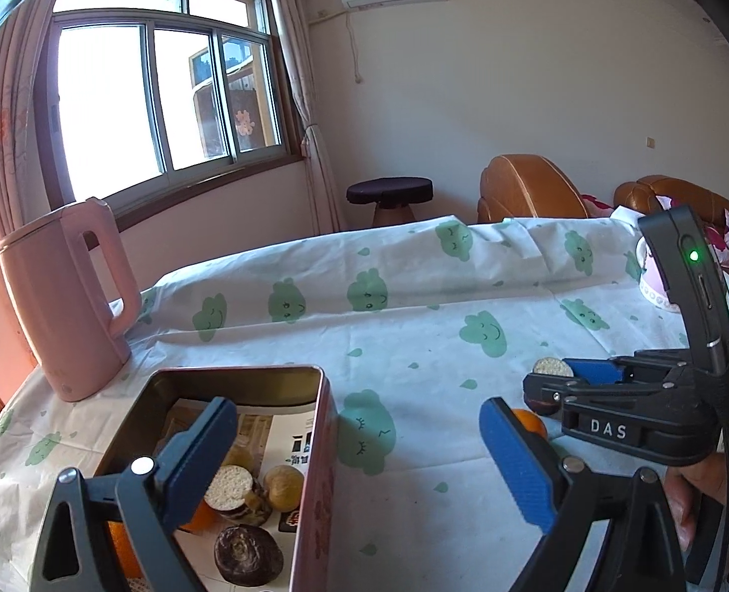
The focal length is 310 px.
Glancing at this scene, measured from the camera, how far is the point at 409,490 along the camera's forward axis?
0.15 metres

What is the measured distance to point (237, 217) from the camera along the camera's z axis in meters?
1.50

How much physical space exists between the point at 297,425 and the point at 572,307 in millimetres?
303

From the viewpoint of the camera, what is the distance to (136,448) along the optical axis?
158 millimetres

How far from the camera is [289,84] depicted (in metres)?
1.80

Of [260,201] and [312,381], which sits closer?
[312,381]

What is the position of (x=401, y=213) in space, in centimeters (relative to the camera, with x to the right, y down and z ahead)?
(24.8, -55.7, 202.2)

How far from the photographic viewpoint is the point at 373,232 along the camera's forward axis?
14.55 inches

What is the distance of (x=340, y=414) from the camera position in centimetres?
21.2

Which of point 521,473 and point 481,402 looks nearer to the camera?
point 521,473

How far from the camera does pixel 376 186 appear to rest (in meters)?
2.01

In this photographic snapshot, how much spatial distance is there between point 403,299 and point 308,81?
218.9 centimetres

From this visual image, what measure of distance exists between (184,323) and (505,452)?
36.2cm

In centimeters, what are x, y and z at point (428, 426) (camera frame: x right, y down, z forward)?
(4.4, 8.8, 19.3)

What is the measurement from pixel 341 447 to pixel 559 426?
155 millimetres

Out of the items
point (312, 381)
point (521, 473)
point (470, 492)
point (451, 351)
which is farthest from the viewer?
point (451, 351)

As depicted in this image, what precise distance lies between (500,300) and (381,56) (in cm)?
241.6

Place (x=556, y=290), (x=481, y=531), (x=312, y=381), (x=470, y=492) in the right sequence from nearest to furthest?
(x=481, y=531), (x=470, y=492), (x=312, y=381), (x=556, y=290)

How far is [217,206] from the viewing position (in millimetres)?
1358

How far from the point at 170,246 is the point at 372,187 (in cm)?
134.9

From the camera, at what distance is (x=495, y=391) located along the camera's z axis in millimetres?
211

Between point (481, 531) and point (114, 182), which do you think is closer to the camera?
point (481, 531)

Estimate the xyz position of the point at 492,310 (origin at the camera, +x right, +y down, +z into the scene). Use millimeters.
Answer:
(135, 14, 303)
